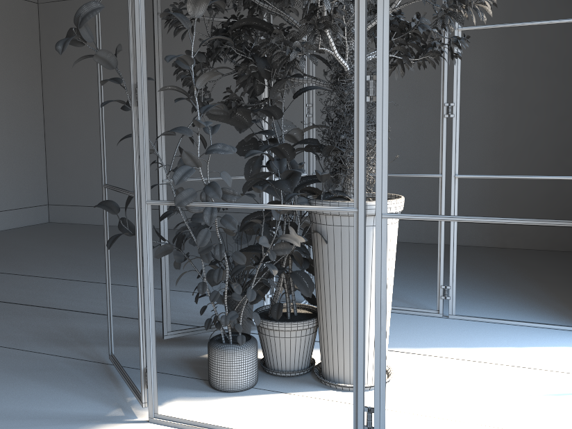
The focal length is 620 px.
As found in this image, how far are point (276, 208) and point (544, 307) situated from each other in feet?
11.2

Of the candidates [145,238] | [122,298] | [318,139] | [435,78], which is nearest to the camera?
[145,238]

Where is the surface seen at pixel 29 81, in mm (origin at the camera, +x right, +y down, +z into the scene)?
(-4325, -2242, 10304)

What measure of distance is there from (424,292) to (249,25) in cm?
312

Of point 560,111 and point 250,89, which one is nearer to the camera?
point 250,89

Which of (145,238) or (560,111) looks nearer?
(145,238)

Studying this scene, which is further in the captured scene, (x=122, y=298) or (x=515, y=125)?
(x=515, y=125)

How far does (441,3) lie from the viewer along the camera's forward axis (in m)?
7.95

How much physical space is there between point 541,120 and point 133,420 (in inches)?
251

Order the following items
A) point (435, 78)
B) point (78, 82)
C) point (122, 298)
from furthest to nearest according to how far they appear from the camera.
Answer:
point (78, 82) > point (435, 78) > point (122, 298)

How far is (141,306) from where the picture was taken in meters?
3.13

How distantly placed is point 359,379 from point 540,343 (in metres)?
2.18

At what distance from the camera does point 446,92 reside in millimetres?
4753

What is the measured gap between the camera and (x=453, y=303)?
4934mm

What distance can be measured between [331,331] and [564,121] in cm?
541

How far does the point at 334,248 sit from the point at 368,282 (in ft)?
0.89

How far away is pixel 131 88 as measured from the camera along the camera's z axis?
9.81 ft

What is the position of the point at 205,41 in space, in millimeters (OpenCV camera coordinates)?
(-352, -754, 2666)

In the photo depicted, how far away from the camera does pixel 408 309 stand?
508cm

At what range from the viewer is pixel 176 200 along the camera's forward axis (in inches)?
114

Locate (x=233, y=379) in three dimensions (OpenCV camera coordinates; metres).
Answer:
(-0.30, 0.94, 3.51)

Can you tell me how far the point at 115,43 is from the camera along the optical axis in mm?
9903

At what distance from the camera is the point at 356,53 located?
255 centimetres
